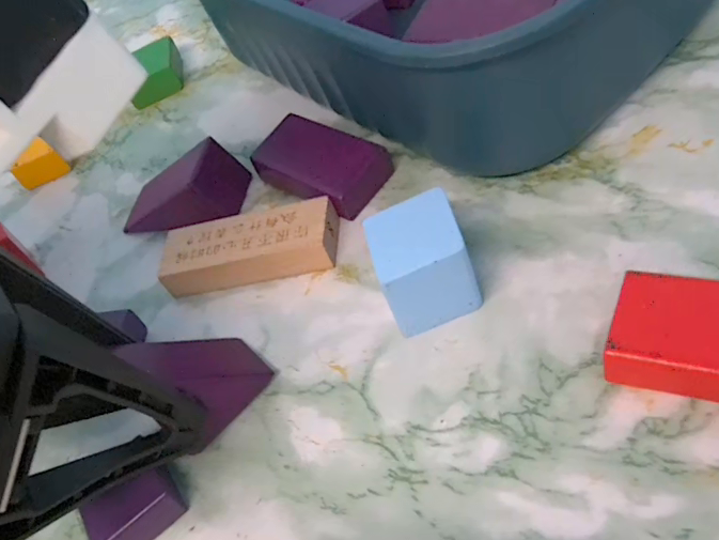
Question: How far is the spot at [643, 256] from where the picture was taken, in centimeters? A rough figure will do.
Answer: 25 cm

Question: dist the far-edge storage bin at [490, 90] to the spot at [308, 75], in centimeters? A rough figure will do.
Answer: 10 cm

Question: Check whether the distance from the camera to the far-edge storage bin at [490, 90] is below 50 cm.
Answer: Yes

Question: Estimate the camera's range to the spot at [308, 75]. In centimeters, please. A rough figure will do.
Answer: 31 cm

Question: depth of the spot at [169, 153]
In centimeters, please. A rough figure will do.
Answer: 36 cm

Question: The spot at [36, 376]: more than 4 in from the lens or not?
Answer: Yes

